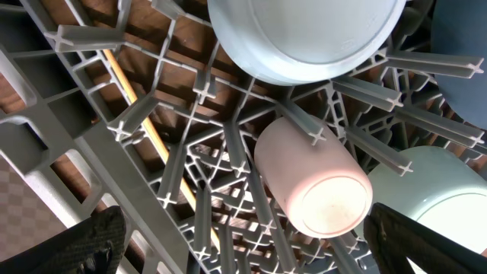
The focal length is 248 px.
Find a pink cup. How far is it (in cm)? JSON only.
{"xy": [316, 183], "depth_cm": 14.9}
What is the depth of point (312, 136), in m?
0.158
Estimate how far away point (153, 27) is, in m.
0.207
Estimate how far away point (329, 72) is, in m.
0.142
